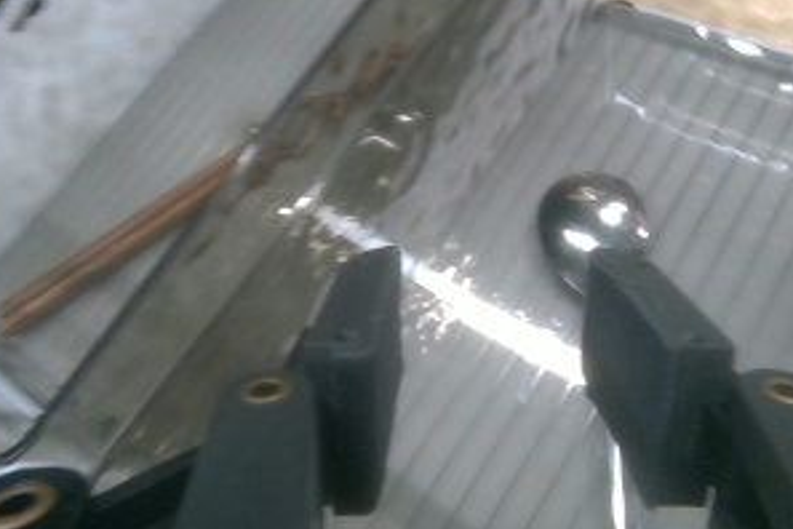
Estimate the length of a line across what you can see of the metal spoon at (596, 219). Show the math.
Physical size ~ 3.9 cm
Edges: (549, 256), (634, 191)
Size in pixels = sqrt((634 - 549)**2 + (256 - 191)**2) = 107 px
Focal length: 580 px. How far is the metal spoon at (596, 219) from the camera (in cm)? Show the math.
Depth = focal length * physical size / size in pixels = 580 * 3.9 / 107 = 21.1 cm
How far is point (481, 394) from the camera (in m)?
0.193
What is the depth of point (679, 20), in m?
0.236
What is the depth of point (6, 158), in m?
0.246
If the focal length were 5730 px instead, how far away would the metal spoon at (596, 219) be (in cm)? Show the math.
Depth = focal length * physical size / size in pixels = 5730 * 3.9 / 107 = 208.9 cm
